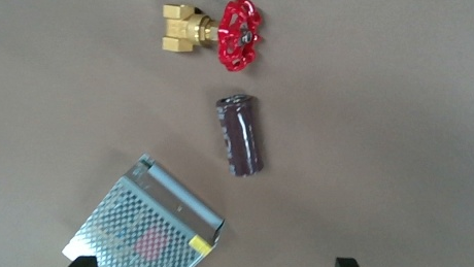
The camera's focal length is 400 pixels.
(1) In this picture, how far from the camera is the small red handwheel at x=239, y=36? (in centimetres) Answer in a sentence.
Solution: The distance from the camera to the small red handwheel at x=239, y=36 is 27.6cm.
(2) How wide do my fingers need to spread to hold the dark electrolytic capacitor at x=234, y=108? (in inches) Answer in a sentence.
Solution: A gripper closing on the dark electrolytic capacitor at x=234, y=108 needs an opening of about 0.9in.
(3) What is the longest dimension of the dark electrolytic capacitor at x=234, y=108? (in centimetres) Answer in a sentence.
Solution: Based on the photo, the length of the dark electrolytic capacitor at x=234, y=108 is estimated at 6.6cm.
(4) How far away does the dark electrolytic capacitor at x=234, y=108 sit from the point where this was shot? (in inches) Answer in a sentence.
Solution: The z-distance from the camera to the dark electrolytic capacitor at x=234, y=108 is 12.2in.
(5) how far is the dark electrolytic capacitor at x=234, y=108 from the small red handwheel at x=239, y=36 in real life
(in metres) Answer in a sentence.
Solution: The small red handwheel at x=239, y=36 and the dark electrolytic capacitor at x=234, y=108 sit about 0.059m from each other.
